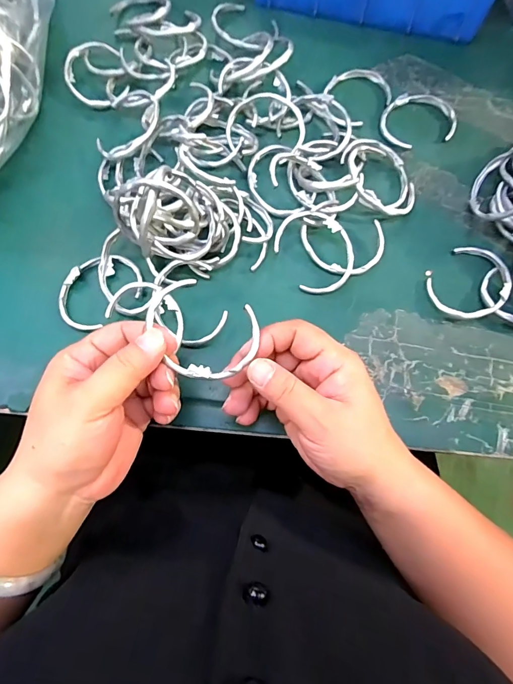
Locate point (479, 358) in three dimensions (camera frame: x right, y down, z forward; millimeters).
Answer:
(170, 12, 296)

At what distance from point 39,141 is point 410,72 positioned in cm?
35.0

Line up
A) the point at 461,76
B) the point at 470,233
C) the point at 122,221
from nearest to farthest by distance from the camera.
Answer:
1. the point at 122,221
2. the point at 470,233
3. the point at 461,76

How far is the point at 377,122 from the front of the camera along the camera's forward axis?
0.356 metres

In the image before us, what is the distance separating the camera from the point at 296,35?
0.382m

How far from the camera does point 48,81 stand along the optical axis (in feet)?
1.204

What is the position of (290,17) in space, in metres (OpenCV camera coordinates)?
(0.033, -0.322, 0.387)

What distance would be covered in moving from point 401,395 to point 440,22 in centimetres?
35.3

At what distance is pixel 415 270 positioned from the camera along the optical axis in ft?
1.039

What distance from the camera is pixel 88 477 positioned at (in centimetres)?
21.1

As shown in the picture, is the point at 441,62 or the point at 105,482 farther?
the point at 441,62

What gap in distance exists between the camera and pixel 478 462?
966mm

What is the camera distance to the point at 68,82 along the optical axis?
35.4 cm

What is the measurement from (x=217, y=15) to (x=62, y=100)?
0.173 metres

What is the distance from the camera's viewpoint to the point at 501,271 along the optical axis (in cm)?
30.9

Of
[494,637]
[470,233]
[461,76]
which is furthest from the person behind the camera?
[461,76]

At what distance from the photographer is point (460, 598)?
231mm

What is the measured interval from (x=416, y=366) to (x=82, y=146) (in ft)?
1.121

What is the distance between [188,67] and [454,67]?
0.253 metres

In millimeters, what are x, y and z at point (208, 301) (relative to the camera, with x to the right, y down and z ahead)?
(-38, -32, 308)

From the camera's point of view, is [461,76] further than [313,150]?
Yes

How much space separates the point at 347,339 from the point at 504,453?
137mm

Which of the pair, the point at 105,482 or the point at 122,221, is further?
the point at 122,221
